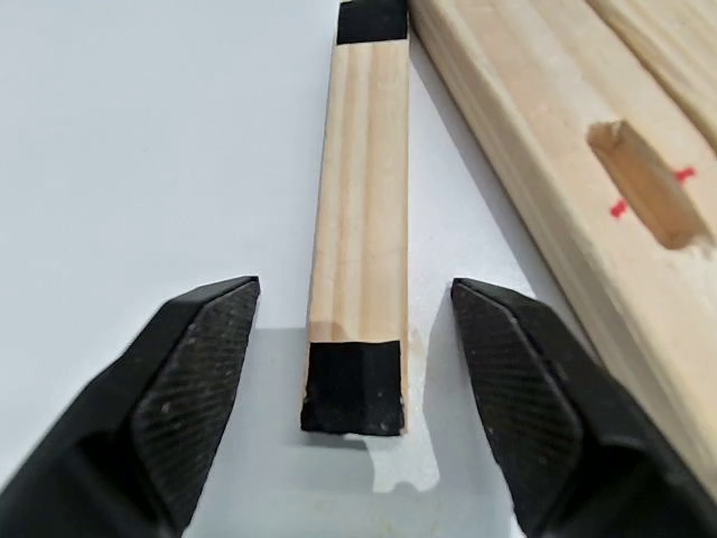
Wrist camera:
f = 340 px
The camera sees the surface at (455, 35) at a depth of 11.4 centimeters.
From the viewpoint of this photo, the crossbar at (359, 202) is 10.2 centimeters away.
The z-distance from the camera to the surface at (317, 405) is 8.2 centimeters.
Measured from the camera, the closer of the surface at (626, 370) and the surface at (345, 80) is the surface at (626, 370).
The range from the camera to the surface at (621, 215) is 8.4 centimeters.
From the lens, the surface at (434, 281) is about 10.6 centimeters away.
